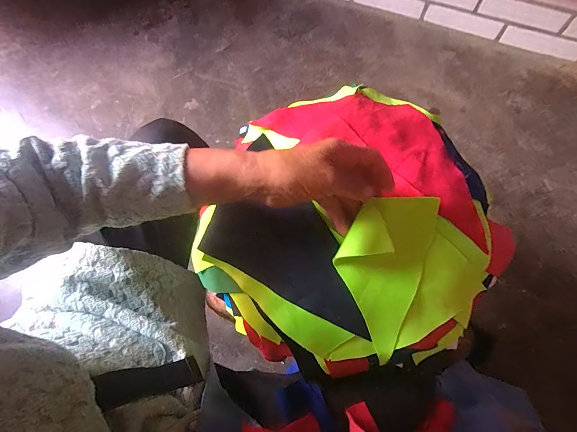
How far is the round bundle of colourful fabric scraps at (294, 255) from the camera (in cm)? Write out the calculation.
Edge pixels: (192, 243), (515, 243)
Real size ≈ 37.0 cm
Apparent size = 515 − 192 = 323 px
Focal length ≈ 320 px
Distance = focal length × real size ÷ apparent size = 320 × 37.0 ÷ 323 = 36.7 cm
